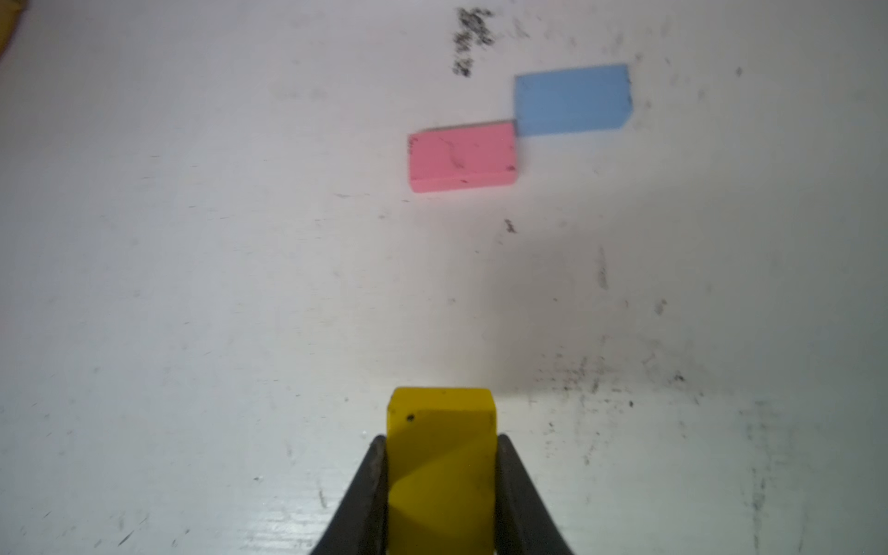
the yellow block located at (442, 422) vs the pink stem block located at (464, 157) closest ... the yellow block
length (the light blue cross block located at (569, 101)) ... 6.1 centimeters
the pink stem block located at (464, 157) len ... 5.9 centimeters
